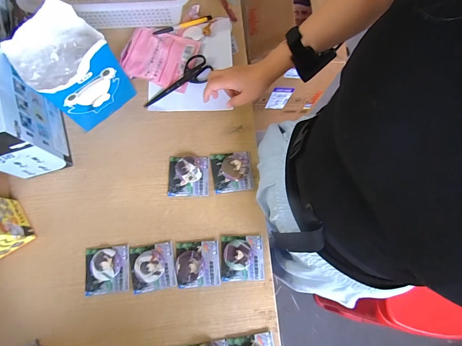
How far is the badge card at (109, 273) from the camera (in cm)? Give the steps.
Edge pixels: (107, 246), (107, 293)
Real span ≈ 9.0 cm
Span in the image = 293 - 246 = 47 px
Focal length ≈ 280 px
Depth = focal length * real span / span in the image = 280 * 9.0 / 47 = 53.6 cm
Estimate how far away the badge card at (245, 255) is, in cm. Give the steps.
Edge pixels: (242, 235), (242, 280)
Real span ≈ 8.8 cm
Span in the image = 280 - 235 = 45 px
Depth = focal length * real span / span in the image = 280 * 8.8 / 45 = 54.8 cm
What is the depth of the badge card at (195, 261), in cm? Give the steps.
Edge pixels: (197, 241), (197, 287)
Real span ≈ 8.9 cm
Span in the image = 287 - 241 = 46 px
Depth = focal length * real span / span in the image = 280 * 8.9 / 46 = 54.2 cm
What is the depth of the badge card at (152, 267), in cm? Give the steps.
Edge pixels: (148, 245), (155, 290)
Real span ≈ 8.8 cm
Span in the image = sqrt((155 - 148)^2 + (290 - 245)^2) = 46 px
Depth = focal length * real span / span in the image = 280 * 8.8 / 46 = 53.6 cm
